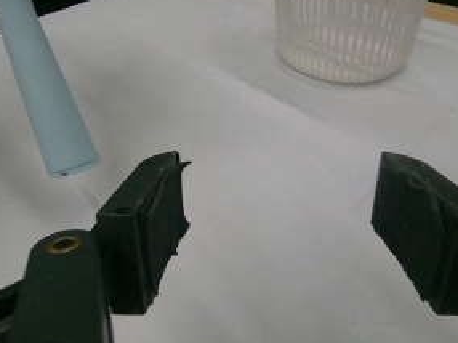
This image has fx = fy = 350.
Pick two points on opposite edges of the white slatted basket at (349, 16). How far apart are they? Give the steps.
True size: about 11.8 cm
Opposite edges: (277, 29), (417, 29)
Size in pixels = 417 - 277 = 140 px
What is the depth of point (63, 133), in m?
0.19
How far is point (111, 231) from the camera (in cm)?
7.2
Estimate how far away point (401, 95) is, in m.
0.29
